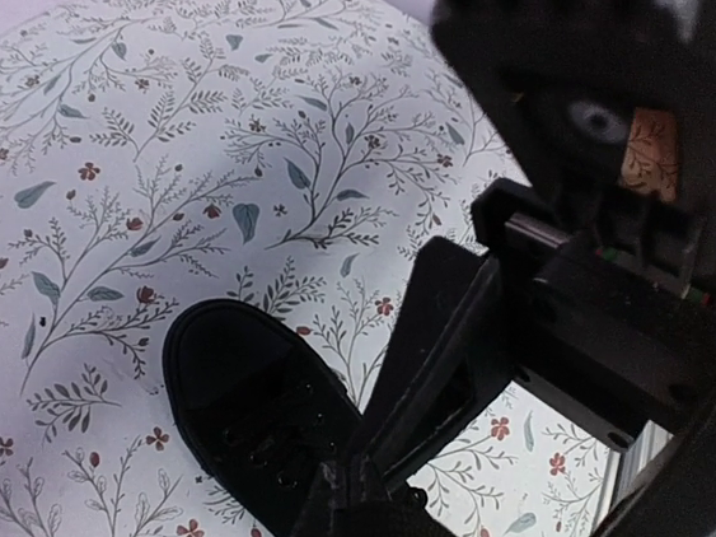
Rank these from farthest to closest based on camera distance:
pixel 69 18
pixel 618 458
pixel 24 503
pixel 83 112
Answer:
pixel 69 18 > pixel 618 458 > pixel 83 112 > pixel 24 503

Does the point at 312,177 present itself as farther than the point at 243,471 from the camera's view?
Yes

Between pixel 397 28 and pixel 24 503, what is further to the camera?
pixel 397 28

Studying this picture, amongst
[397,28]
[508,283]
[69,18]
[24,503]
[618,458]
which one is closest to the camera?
[508,283]

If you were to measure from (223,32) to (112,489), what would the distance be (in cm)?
42.1

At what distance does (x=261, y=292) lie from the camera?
0.901 ft

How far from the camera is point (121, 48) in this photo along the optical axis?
1.100 ft

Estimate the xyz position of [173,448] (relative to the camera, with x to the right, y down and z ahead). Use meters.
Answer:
(-0.100, 0.099, 0.210)

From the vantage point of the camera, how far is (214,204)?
29.3 cm

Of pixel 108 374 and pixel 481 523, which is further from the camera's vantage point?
pixel 481 523

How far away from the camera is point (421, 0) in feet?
1.833

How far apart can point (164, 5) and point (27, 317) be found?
0.372 meters

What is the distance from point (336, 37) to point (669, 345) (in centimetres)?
48.8

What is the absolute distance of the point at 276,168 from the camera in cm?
32.8

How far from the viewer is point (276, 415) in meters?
0.195

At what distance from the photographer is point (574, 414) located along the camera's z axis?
0.408 feet

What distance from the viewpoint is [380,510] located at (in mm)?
71

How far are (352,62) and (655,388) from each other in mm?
445

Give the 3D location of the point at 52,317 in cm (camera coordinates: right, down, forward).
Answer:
(-18.2, 3.0, 21.4)

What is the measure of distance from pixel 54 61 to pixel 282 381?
0.358 m

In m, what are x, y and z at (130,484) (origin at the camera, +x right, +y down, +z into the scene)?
(-0.121, 0.116, 0.191)

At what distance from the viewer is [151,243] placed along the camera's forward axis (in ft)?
0.859

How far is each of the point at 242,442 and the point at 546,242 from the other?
0.519 ft
